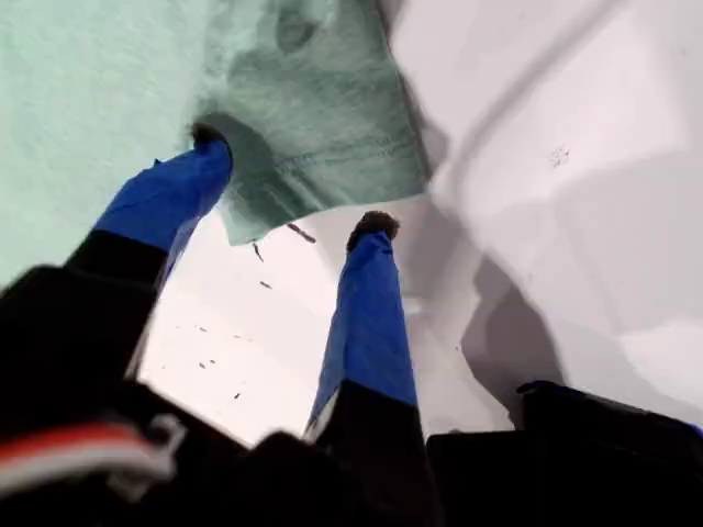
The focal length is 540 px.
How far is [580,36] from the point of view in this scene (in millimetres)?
156

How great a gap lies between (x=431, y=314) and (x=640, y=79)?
0.114m

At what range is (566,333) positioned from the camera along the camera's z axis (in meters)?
0.211

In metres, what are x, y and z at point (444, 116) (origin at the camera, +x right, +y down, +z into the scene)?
(0.032, -0.050, 0.181)

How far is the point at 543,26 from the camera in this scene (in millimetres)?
157

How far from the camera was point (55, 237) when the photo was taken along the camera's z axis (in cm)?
27.2

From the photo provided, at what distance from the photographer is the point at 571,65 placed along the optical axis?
0.160 metres

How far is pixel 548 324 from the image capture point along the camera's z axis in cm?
21.2

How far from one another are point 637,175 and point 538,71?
0.148 ft

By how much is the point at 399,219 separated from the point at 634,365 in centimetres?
10.6

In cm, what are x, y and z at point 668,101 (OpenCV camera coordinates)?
(9.2, -4.7, 15.7)

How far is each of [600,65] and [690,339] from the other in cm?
10.5

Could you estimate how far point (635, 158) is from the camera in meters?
0.168

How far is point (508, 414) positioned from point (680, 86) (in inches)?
5.94

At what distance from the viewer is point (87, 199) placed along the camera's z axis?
0.250 m

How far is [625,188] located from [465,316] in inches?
3.09

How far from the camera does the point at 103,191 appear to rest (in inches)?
9.60

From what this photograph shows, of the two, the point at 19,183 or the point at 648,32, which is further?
the point at 19,183

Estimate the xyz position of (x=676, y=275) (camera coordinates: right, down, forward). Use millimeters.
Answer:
(111, 4, 184)

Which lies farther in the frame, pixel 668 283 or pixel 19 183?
pixel 19 183

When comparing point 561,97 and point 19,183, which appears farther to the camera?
point 19,183
